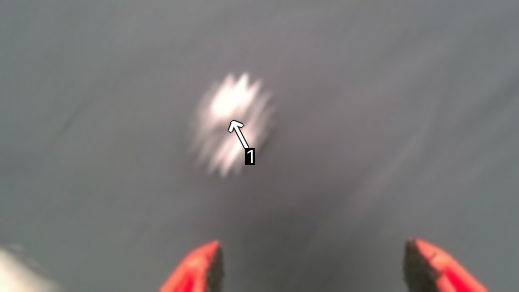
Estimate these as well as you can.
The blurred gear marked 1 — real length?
0.063 m
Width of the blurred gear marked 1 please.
0.045 m
